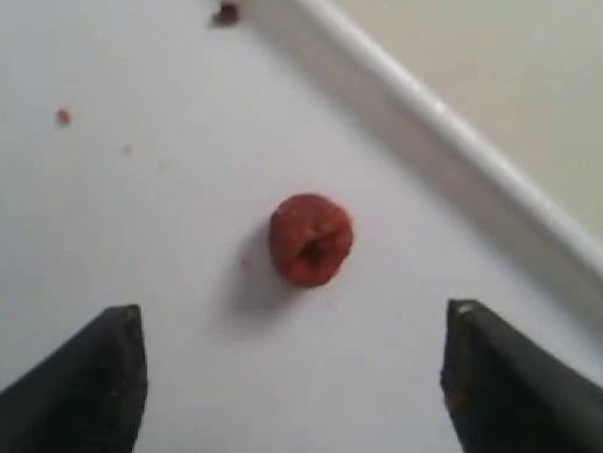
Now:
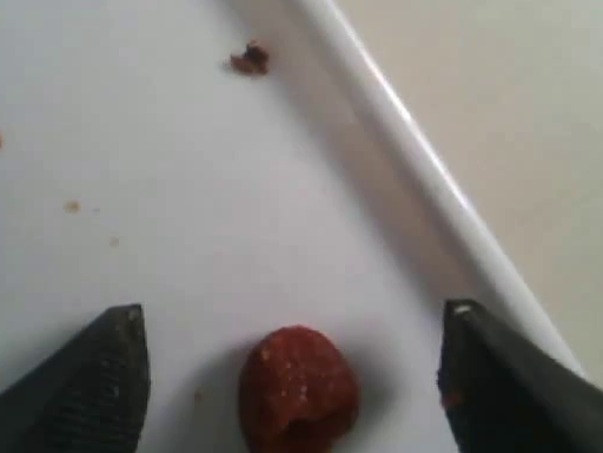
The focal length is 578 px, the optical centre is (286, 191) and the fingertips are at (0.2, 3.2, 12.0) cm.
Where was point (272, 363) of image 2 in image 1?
[287, 215]
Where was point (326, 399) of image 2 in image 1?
[326, 225]
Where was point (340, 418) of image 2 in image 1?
[339, 242]
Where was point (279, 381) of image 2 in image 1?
[293, 223]
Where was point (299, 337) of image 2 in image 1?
[303, 197]
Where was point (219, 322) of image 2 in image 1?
[247, 206]
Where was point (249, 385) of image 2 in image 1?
[273, 233]
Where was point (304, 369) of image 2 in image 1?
[308, 211]
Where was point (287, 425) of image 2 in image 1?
[303, 245]
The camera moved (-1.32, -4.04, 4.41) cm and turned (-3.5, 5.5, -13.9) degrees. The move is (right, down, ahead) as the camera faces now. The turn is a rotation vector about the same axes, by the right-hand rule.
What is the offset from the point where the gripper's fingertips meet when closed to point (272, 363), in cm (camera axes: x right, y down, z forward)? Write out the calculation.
Match in image 1: (287, 215)
Lens distortion: small
Corrected for the turn = (287, 215) rotated by (3.5, -5.5, 13.9) degrees = (230, 173)
Shift in y = 173 − 363 = -190 px
Pixels from centre = 173 − 191 = -18 px
Depth = (focal length × move down − pixels from centre × move ahead) ÷ shift = (578 × (-4.04) − (-18) × 4.41) ÷ (-190) = (-2335.12 − (-79.38)) ÷ (-190) = -2255.74 ÷ (-190) = 11.9 cm
Right of the camera = (x − centre x) × depth ÷ focal length = (272 − 286) × 11.9 ÷ 578 = -0.3 cm
Down from the camera = (y − centre y) × depth ÷ focal length = (363 − 191) × 11.9 ÷ 578 = 3.5 cm
From the fingertips = (right, down, depth) − fingertips = (-0.3, 3.5, 11.9) − (0.2, 3.2, 12.0) = (-0.5, 0.3, -0.1) cm
Between the fingers? yes
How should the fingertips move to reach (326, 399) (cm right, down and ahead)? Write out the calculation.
Match in image 1: (326, 225)
Lens distortion: small
Corrected for the turn = (326, 225) rotated by (3.5, -5.5, 13.9) degrees = (266, 192)
Shift in y = 192 − 399 = -207 px
Pixels from centre = 192 − 191 = 1 px
Depth = (focal length × move down − pixels from centre × move ahead) ÷ shift = (578 × (-4.04) − 1 × 4.41) ÷ (-207) = (-2335.12 − 4.41) ÷ (-207) = -2339.53 ÷ (-207) = 11.3 cm
Right of the camera = (x − centre x) × depth ÷ focal length = (326 − 286) × 11.3 ÷ 578 = 0.8 cm
Down from the camera = (y − centre y) × depth ÷ focal length = (399 − 191) × 11.3 ÷ 578 = 4.1 cm
From the fingertips = (right, down, depth) − fingertips = (0.8, 4.1, 11.3) − (0.2, 3.2, 12.0) = (0.6, 0.9, -0.7) cm
Between the fingers? yes
